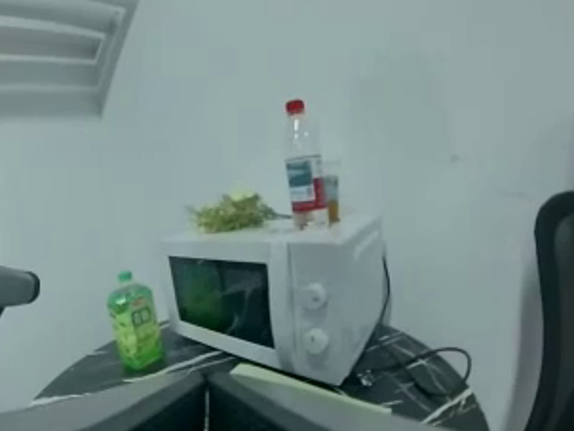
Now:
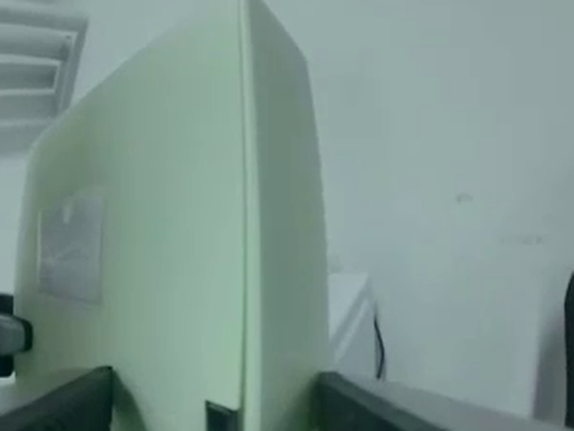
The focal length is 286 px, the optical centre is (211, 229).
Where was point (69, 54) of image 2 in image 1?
[116, 28]
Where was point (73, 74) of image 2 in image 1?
[118, 48]
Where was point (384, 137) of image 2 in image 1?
[395, 107]
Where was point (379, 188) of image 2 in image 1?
[389, 147]
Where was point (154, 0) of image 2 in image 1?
out of view
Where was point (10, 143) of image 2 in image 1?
[52, 106]
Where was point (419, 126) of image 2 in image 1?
[422, 99]
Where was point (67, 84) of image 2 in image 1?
[111, 56]
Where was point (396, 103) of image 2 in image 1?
[405, 81]
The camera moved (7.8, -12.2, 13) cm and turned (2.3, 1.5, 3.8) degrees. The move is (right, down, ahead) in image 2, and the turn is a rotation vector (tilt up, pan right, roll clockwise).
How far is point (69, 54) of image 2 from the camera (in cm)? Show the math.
In image 1: (116, 28)
Lens distortion: too large to triangulate
Depth by eye ≈ 118.2 cm
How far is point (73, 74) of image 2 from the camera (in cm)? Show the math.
In image 1: (118, 48)
Lens distortion: too large to triangulate
Depth by eye ≈ 121.7 cm
